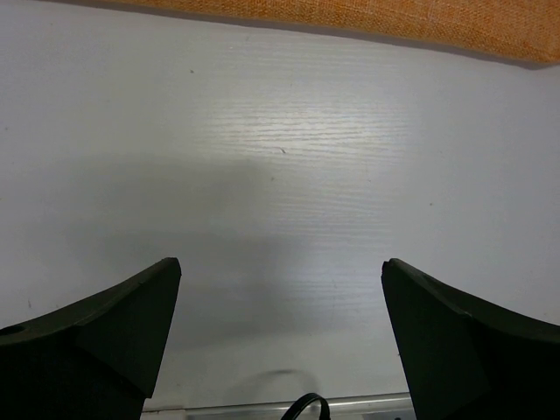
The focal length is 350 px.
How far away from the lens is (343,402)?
0.259 meters

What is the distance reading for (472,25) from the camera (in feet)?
0.698

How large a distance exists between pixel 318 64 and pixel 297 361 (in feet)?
0.689

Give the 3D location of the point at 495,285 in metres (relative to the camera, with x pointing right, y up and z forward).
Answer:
(0.163, -0.056, 0.266)

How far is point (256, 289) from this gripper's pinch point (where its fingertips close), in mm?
100

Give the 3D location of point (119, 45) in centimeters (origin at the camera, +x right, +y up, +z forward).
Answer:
(-10.3, 10.4, 21.0)

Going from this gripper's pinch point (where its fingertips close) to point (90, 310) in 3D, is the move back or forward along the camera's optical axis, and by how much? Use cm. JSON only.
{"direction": "back", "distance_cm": 6.1}

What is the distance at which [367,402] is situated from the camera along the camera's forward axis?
0.261 m

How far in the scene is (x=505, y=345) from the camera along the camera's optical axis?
6.8 cm

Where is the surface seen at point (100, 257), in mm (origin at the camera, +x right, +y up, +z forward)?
(-123, -29, 225)

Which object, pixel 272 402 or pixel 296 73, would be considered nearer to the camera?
pixel 296 73

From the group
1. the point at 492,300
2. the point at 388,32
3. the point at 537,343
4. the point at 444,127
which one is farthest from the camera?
the point at 492,300

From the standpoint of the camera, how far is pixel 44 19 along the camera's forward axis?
20.3 centimetres

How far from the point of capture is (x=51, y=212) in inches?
8.56

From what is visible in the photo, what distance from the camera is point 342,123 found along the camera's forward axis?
23.4cm

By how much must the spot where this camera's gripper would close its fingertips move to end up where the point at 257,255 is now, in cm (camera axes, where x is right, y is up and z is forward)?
(-1.7, -0.7, 9.0)

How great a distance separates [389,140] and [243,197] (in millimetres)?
109

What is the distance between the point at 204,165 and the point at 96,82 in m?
0.082

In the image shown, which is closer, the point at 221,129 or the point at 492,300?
the point at 221,129

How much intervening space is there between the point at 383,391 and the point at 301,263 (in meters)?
0.124

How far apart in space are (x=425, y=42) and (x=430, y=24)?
0.077 feet

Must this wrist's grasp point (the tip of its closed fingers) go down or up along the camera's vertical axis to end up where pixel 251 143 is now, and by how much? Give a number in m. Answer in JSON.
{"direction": "up", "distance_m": 0.069}

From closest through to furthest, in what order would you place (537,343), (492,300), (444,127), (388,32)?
(537,343), (388,32), (444,127), (492,300)

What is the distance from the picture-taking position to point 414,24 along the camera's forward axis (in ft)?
0.689

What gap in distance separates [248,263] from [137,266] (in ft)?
0.241

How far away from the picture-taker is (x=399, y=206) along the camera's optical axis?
0.810 feet
